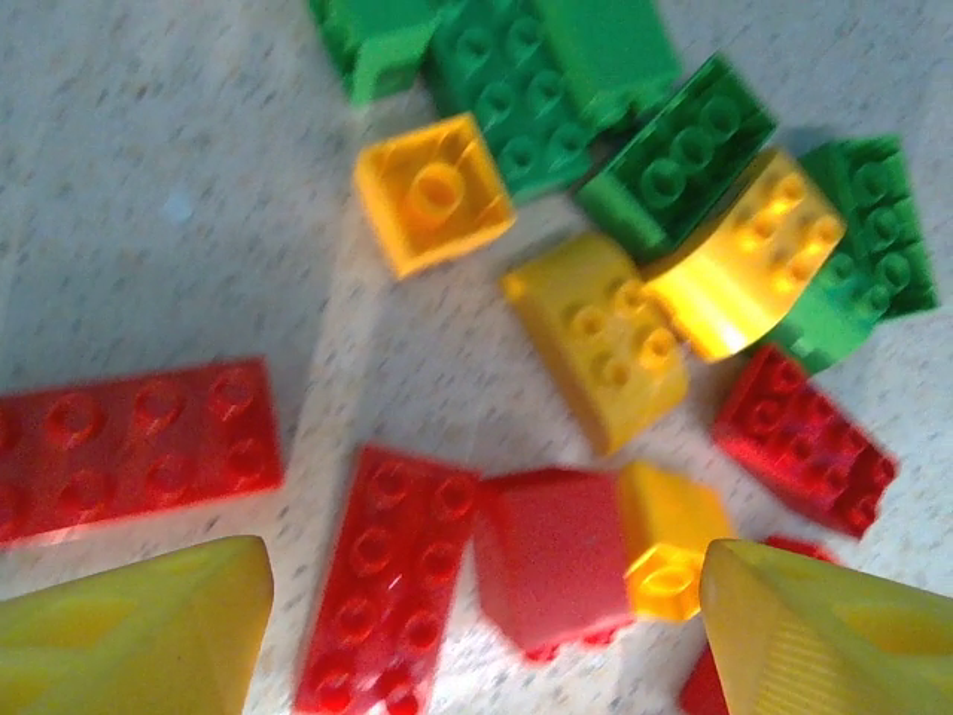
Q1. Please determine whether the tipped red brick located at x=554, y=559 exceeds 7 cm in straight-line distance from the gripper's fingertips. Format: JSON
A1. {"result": false}

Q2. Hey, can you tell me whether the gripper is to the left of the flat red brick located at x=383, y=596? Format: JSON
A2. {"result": false}

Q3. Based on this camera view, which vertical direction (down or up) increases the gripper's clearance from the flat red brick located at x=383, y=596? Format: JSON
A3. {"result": "up"}

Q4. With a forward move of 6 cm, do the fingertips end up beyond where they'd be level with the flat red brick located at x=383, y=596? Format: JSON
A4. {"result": true}

